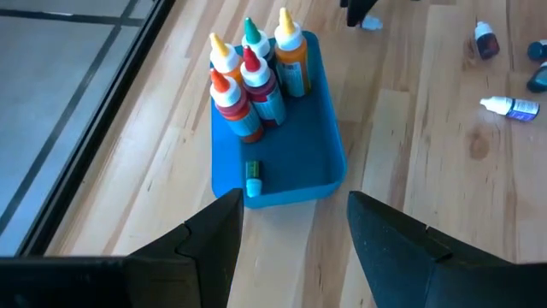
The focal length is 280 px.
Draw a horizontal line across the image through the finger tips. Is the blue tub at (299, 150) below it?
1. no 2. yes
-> 1
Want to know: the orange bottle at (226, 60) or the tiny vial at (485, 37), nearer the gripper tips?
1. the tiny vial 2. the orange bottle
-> 2
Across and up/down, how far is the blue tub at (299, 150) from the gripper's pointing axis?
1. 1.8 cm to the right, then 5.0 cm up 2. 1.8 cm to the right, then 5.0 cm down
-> 2
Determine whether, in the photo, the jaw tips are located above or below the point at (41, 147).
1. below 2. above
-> 1
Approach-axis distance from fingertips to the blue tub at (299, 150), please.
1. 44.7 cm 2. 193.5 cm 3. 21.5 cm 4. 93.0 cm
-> 3
